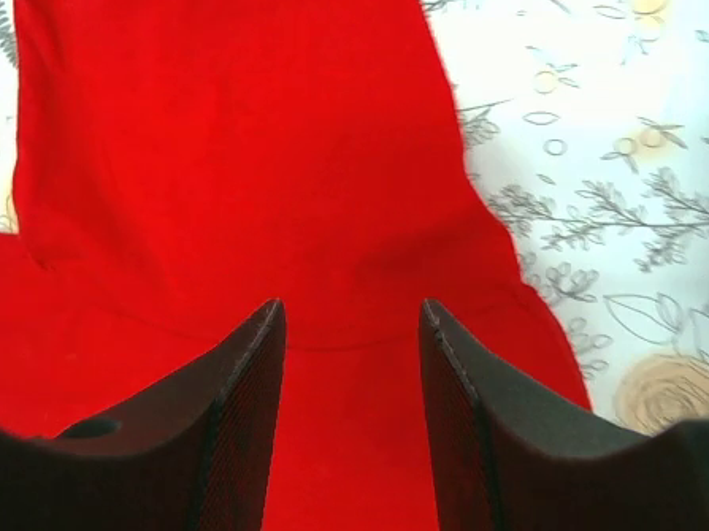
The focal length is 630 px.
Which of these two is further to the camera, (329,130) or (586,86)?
(329,130)

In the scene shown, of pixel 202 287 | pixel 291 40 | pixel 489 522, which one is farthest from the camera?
pixel 202 287

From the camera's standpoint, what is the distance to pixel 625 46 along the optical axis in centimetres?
20.4

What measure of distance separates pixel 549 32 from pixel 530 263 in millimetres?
80

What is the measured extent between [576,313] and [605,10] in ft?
0.34

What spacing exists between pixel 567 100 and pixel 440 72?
0.04 metres

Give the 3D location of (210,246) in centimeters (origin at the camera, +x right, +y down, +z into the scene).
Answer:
(-5.7, -0.8, 24.8)

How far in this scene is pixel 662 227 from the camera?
20.8 cm

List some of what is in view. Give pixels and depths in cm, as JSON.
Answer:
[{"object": "back sleeve", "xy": [229, 84], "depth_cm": 23.7}]

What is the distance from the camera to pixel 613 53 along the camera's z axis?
0.675 feet

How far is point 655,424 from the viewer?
0.21 meters

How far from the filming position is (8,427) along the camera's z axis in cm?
27.9

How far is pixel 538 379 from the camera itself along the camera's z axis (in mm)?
220

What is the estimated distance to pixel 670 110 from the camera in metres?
0.20

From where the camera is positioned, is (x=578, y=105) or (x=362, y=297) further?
(x=362, y=297)

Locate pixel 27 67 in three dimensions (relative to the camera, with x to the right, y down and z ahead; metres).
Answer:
(-0.135, -0.082, 0.251)

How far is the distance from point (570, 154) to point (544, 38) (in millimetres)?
41

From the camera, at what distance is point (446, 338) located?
0.12 meters
